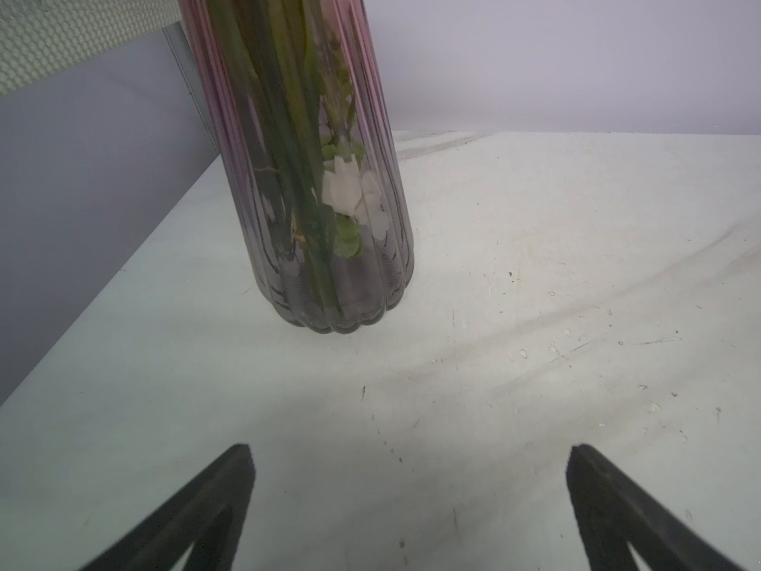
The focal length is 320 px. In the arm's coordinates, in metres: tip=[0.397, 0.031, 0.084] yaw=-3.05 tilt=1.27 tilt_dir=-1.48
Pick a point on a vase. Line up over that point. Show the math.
Vase: pixel (284, 56)
Going straight down, the gripper lands at: (419, 519)
Error right in the image ≈ -0.044 m
Error up in the image ≈ 0.101 m
Image right, in the arm's axes = (cos(yaw), sin(yaw)) = (cos(-3.05), sin(-3.05)) = (-0.996, -0.091)
Image up, in the arm's axes = (-sin(yaw), cos(yaw)) = (0.091, -0.996)
Move = error right × image right + error up × image up = -0.044 × (-0.996, -0.091) + 0.101 × (0.091, -0.996) = (0.053, -0.097) m
Goal = tip + move = (0.397, 0.031) + (0.053, -0.097) = (0.450, -0.066) m
Length of the move = √(0.053² + (-0.097)²) = 0.111 m
Lined up before the move (within 0.02 m)? 0.111 ≥ 0.02, so no
